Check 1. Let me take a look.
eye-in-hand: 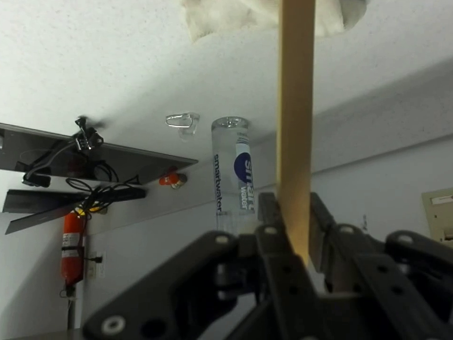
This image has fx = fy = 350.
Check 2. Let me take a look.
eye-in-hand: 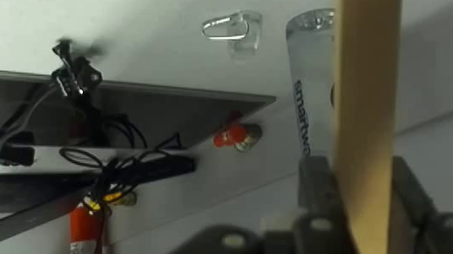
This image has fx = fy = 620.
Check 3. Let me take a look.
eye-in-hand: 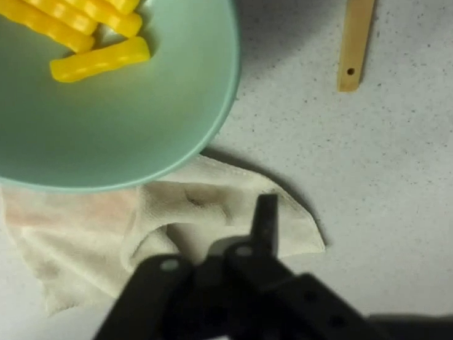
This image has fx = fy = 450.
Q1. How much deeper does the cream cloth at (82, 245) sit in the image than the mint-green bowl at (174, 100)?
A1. 180 mm

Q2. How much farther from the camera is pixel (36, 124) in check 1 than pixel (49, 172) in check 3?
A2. 414 mm

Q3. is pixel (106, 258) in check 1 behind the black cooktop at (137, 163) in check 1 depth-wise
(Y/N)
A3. Y

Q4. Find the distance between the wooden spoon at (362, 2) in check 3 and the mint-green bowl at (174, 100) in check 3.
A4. 121 mm

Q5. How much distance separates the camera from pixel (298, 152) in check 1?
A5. 146 mm

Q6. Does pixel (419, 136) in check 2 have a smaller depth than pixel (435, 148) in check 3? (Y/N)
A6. N

